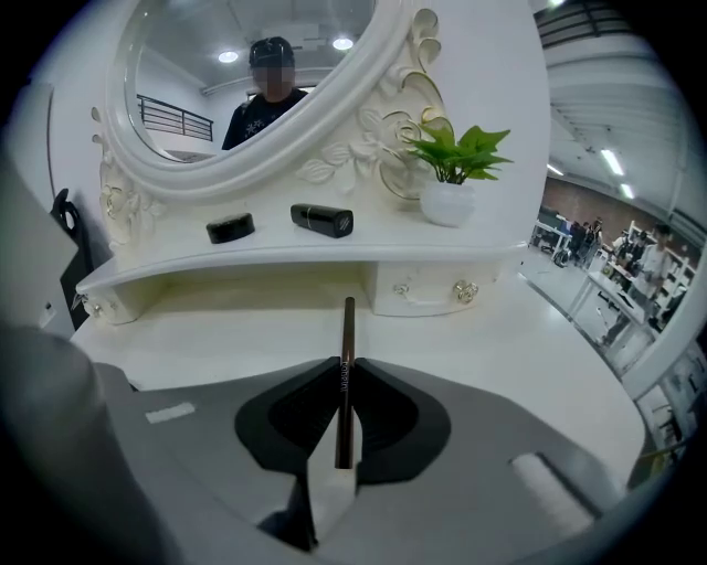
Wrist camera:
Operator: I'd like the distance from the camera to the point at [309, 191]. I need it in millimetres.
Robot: approximately 202 mm
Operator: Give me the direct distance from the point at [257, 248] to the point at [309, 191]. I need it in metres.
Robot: approximately 0.123 m
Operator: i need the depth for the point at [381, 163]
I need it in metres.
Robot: approximately 0.186 m
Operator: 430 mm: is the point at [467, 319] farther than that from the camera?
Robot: no
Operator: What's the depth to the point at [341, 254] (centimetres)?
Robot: approximately 12.1 cm
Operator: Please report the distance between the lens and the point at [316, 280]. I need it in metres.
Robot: approximately 0.243 m
